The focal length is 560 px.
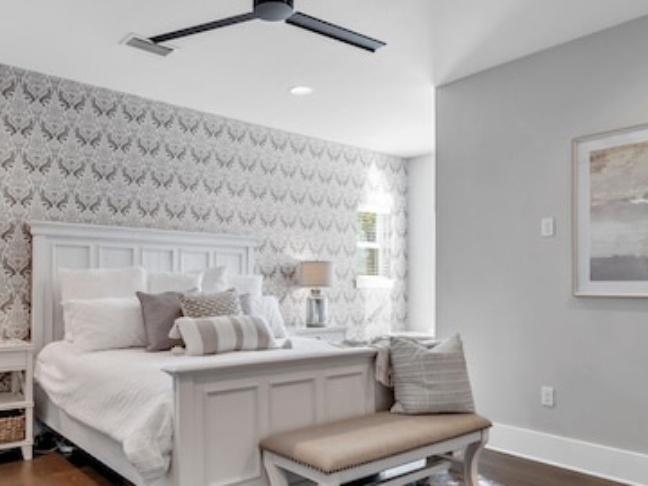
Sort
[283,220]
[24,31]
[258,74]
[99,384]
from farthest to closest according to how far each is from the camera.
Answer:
[283,220]
[258,74]
[24,31]
[99,384]

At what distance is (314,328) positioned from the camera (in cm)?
524

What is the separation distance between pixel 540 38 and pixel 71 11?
2.72 m

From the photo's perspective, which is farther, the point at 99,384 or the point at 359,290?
the point at 359,290

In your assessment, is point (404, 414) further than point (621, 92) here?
No

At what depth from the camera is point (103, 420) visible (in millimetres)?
2561

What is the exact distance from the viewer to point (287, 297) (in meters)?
5.43

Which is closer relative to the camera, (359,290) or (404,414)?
(404,414)

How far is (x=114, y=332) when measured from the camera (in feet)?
11.1

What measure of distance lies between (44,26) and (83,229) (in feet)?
4.39

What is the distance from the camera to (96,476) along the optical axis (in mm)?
3040

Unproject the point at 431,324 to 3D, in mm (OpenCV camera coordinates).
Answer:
(1204, 961, 6538)

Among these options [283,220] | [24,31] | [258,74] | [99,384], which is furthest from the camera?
[283,220]

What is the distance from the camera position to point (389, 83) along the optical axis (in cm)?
435

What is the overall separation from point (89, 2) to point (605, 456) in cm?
381

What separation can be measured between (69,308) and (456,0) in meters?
2.89

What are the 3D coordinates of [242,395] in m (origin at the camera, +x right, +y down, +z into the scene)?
(-0.36, 0.66, 2.36)

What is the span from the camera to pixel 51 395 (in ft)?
10.6

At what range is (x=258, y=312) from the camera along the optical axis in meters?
3.92

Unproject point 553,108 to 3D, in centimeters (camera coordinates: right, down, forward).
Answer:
(141, -81, 373)

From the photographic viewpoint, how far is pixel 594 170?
3.51 m

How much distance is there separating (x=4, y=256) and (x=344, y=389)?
2.52 meters

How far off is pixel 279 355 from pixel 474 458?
3.76ft
